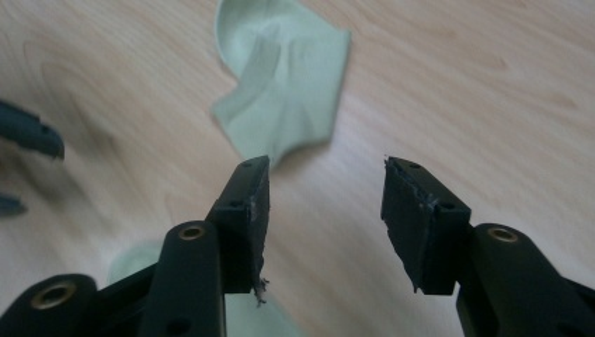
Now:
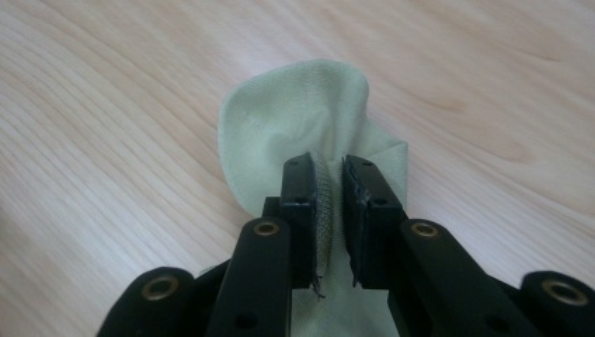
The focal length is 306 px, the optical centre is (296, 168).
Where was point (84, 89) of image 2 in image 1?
[178, 17]
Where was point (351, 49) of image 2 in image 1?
out of view
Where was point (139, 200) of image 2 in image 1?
[217, 82]
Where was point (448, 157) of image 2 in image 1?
[437, 61]
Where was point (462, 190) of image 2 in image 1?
[448, 81]
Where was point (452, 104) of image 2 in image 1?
[440, 30]
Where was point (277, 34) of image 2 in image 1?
out of view
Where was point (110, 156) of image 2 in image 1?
[196, 56]
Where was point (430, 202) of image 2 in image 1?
[424, 88]
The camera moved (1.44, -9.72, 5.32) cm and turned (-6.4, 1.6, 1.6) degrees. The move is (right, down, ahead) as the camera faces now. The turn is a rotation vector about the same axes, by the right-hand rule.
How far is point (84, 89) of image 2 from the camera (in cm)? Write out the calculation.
Same point in image 1: (178, 17)
Lens distortion: small
Without the rotation = (178, 17) rotated by (6.4, -1.6, -1.6) degrees = (155, -27)
Parallax in y = -27 - 89 = -116 px
Pixels from centre = -27 - 168 = -195 px
Depth = (focal length × move down - pixels from centre × move ahead) / parallax = (306 × (-9.72) - (-195) × 5.32) / (-116) = (-2974.32 - (-1037.4)) / (-116) = -1936.92 / (-116) = 16.7 cm
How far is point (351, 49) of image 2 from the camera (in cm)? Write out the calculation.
Same point in image 1: out of view, so can't triangulate
Estimated depth ≈ 17.5 cm
